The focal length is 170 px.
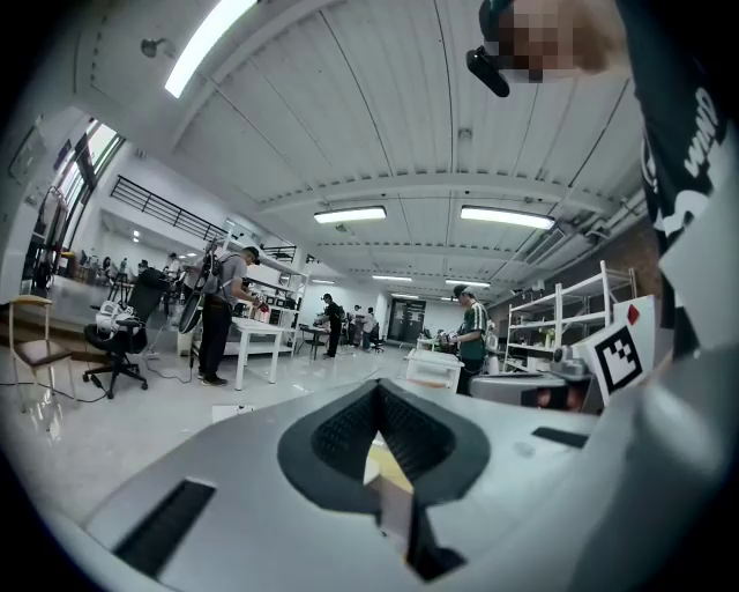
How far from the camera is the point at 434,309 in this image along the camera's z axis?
16.530 feet

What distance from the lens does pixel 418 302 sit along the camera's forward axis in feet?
17.100

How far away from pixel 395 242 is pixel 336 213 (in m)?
1.785

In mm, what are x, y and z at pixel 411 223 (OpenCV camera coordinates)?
(754, -1291, 3036)

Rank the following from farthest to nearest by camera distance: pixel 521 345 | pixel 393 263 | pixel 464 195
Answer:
pixel 393 263, pixel 521 345, pixel 464 195

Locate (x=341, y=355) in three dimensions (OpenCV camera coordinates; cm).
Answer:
(-79.3, 166.4, 449.6)

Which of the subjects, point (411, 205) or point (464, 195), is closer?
point (464, 195)

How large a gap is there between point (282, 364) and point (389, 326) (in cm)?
331.2

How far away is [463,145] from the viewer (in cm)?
136.0

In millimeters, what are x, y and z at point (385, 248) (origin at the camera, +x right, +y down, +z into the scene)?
(342, -1091, 4059)

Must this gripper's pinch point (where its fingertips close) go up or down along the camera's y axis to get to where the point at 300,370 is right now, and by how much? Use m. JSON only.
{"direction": "down", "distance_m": 1.302}

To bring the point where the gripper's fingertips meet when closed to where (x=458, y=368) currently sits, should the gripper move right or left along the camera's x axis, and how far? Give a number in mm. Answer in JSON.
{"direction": "right", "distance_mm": 920}

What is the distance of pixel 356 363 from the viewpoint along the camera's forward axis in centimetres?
397.4

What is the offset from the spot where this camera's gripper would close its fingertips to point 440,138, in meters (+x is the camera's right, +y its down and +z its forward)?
(0.706, -1.647, 1.248)

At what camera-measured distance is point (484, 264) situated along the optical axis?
12.727ft

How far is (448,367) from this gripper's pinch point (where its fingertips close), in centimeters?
194.5

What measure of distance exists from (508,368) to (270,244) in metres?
9.818

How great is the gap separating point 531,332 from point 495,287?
5.971 feet

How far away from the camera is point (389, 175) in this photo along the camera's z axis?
79.58 inches

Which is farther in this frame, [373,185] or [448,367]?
[373,185]

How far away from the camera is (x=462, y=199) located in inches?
84.49

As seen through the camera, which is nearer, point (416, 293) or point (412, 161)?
point (412, 161)

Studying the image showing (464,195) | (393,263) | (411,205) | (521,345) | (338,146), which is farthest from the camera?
(393,263)

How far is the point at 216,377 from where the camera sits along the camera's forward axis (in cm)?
153.6

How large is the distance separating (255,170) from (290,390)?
3263 mm

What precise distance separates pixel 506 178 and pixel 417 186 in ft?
3.585

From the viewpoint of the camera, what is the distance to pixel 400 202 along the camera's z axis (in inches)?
99.53
